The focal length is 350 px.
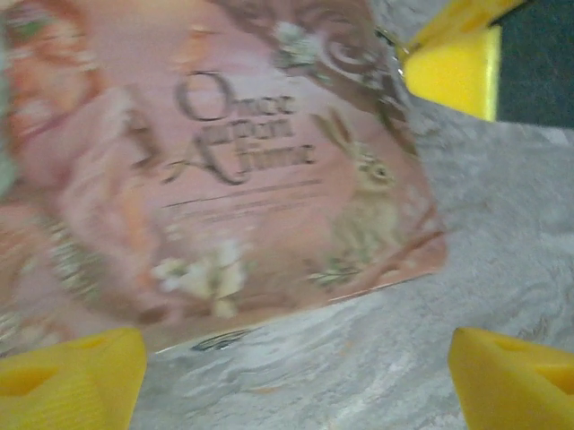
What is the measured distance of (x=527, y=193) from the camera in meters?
0.329

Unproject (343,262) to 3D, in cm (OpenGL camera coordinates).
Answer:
(2.5, -2.2, -16.7)

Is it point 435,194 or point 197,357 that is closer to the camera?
point 197,357

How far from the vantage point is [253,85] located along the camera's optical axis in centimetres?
17.7

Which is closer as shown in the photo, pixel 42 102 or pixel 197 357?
pixel 42 102

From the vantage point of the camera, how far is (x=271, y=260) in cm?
15.8

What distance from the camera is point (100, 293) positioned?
0.444 feet

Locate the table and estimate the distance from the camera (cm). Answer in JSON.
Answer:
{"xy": [501, 233], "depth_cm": 30.7}

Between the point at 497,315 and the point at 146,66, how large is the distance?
1.002 feet

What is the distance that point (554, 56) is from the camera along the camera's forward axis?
0.376 ft

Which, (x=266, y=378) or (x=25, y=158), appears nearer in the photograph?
(x=25, y=158)

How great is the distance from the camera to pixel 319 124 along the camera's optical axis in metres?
0.183

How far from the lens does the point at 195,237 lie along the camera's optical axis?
151 mm

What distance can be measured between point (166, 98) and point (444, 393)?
267 mm

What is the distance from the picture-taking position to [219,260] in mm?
151

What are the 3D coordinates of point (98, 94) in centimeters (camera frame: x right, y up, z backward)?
(-8.5, 5.3, -15.4)

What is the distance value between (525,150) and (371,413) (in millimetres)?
284

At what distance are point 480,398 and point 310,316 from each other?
168mm
